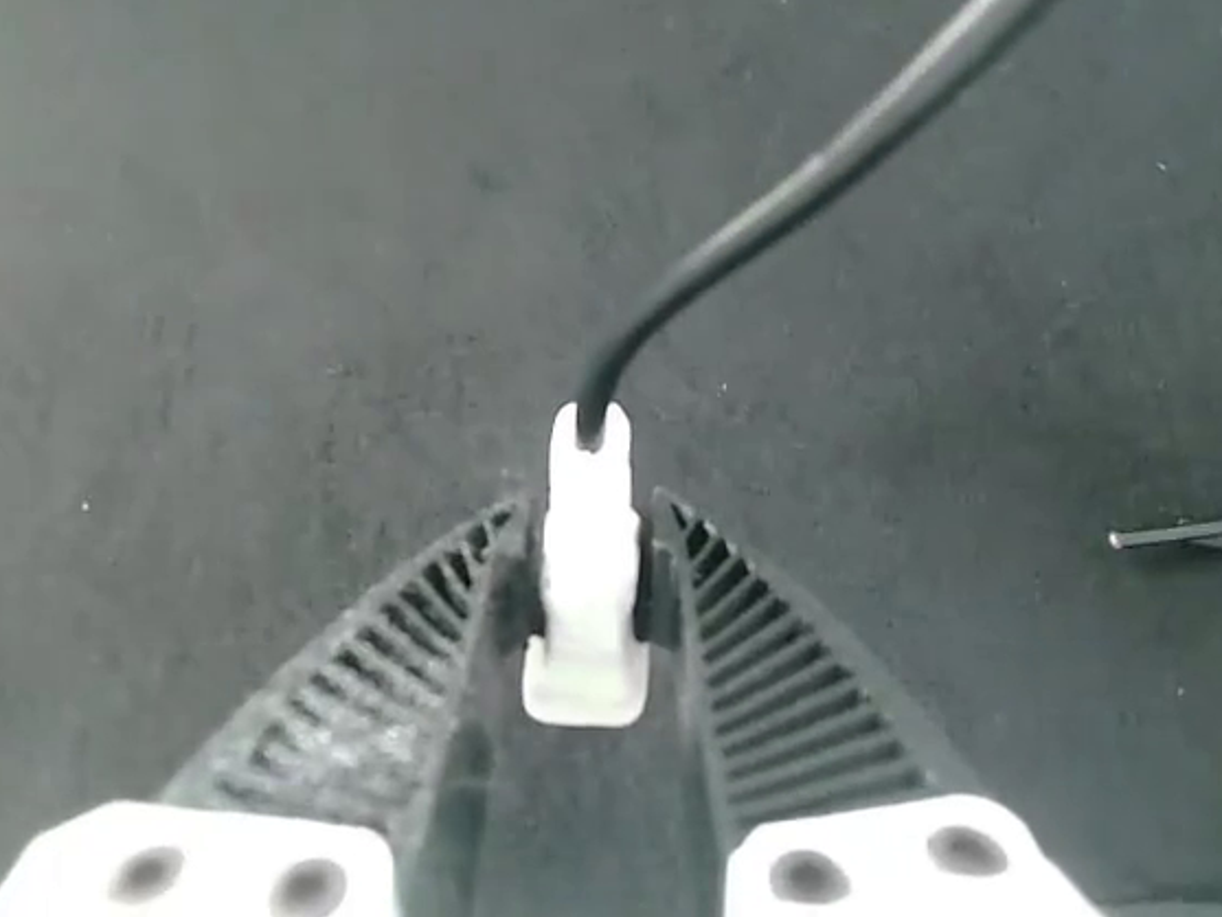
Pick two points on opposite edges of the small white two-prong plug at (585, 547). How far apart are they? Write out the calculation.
Physical span ≈ 3.7 cm
Edge pixels: (585, 450), (585, 725)
Apparent span = 725 − 450 = 275 px
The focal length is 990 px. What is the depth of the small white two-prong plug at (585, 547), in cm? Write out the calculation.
Depth = focal length × physical span ÷ apparent span = 990 × 3.7 ÷ 275 = 13.3 cm
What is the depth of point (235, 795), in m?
0.082
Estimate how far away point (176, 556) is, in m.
0.249
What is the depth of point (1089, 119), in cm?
23.0
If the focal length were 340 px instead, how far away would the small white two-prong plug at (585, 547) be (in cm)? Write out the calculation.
Depth = focal length × physical span ÷ apparent span = 340 × 3.7 ÷ 275 = 4.6 cm
